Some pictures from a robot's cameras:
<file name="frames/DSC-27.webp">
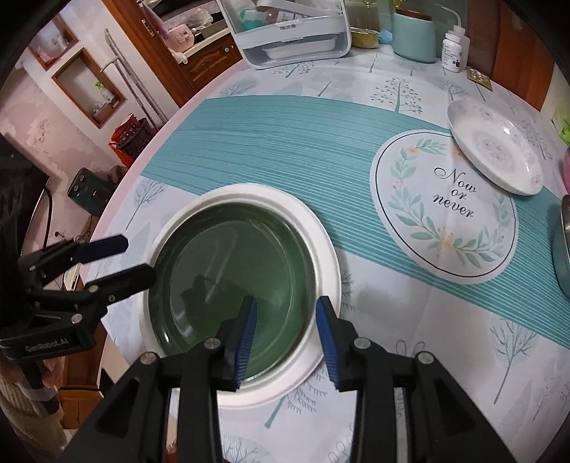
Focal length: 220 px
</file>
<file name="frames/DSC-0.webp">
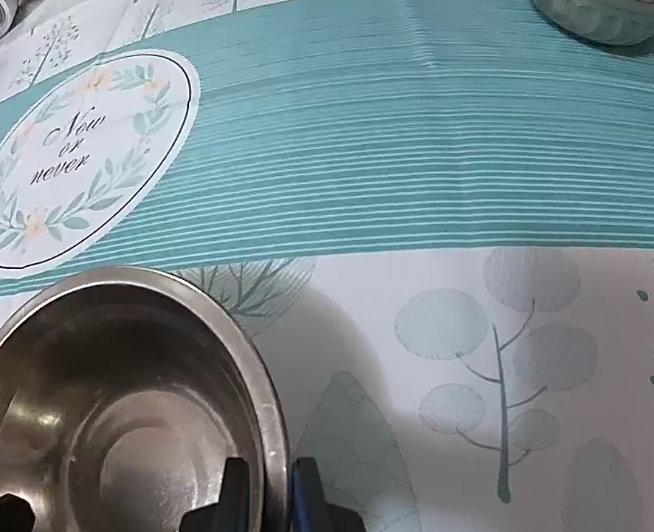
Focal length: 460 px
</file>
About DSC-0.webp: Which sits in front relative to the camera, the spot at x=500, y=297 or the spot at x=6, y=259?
the spot at x=500, y=297
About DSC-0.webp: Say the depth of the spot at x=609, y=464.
about 13.6 cm
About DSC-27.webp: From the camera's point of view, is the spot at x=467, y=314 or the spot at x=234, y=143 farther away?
the spot at x=234, y=143
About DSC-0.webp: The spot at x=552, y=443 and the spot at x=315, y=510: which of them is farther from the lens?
the spot at x=552, y=443
